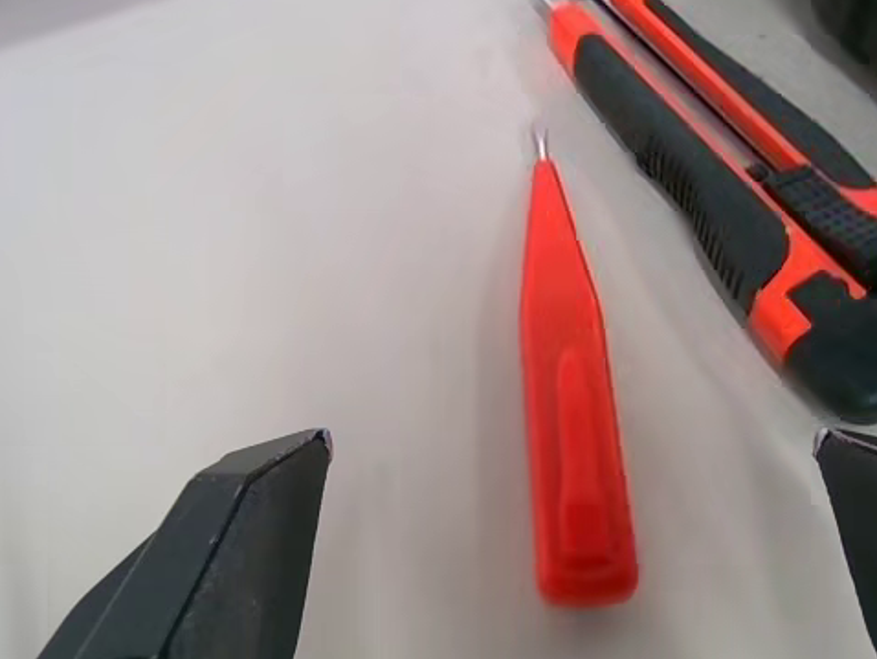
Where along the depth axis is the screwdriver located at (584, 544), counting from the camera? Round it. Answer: 5 inches.
